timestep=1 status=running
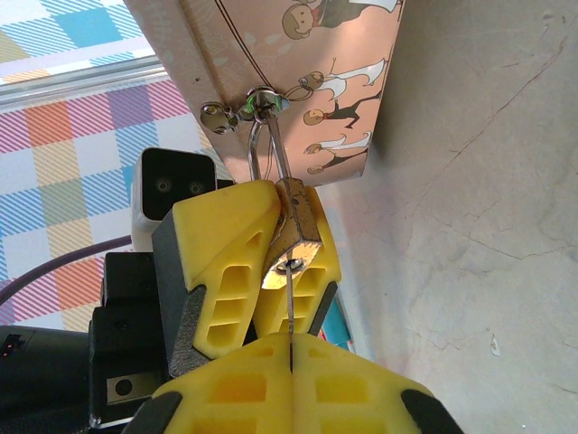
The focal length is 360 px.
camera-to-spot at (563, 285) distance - 11.8 centimetres
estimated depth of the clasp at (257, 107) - 14.6 centimetres
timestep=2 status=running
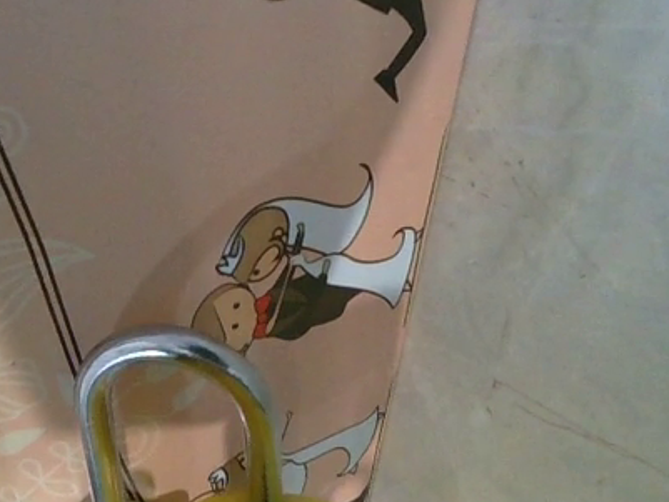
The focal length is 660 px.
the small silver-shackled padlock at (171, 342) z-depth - 7.7 centimetres
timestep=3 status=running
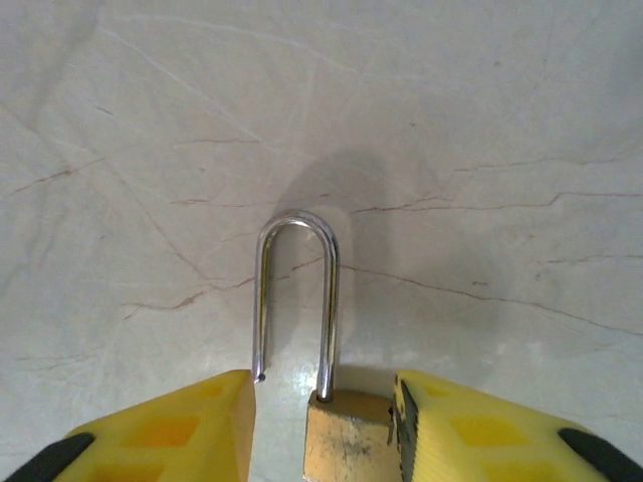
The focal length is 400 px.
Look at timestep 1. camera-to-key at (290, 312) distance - 12.5 centimetres
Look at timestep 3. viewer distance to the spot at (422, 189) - 10.2 centimetres
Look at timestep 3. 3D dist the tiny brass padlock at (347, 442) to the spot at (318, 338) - 2.9 centimetres
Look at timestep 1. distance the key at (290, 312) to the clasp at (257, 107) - 8.3 centimetres
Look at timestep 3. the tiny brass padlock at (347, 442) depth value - 10.8 centimetres
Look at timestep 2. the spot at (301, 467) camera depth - 11.6 centimetres
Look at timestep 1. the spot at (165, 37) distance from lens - 11.2 centimetres
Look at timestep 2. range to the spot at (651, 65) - 7.6 centimetres
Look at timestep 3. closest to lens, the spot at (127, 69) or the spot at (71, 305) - The spot at (127, 69)
